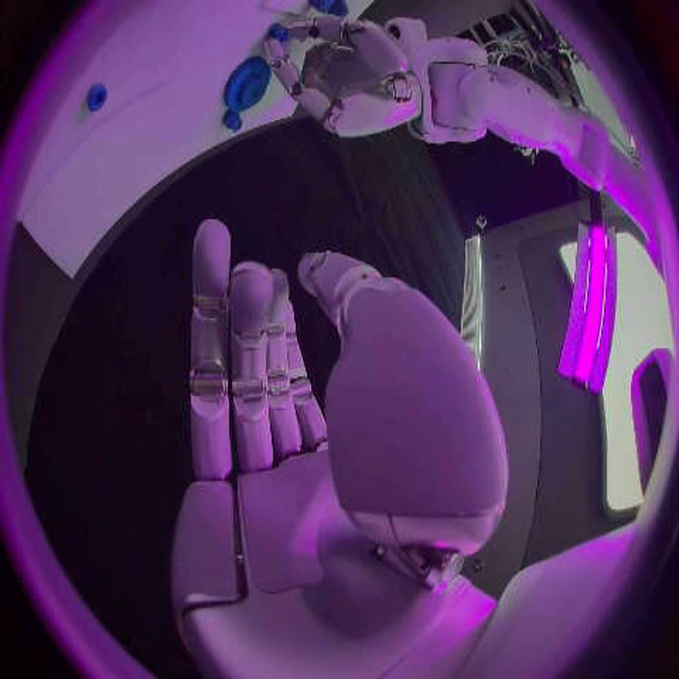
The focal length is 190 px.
Distance of the surface at x=238, y=174 relative to the surface at x=239, y=167 in millimeters? -> 10 mm
Let me know the depth of the surface at x=260, y=147. Measure in millimeters. -> 230 mm
Farther one, the surface at x=245, y=169 or the surface at x=477, y=215? -> the surface at x=477, y=215
The surface at x=239, y=167 vs the surface at x=485, y=221: is the first one farther from the camera? True or false? -> false
Is it the case that the surface at x=187, y=174 is closer to the camera than the surface at x=238, y=174? True or false? -> true
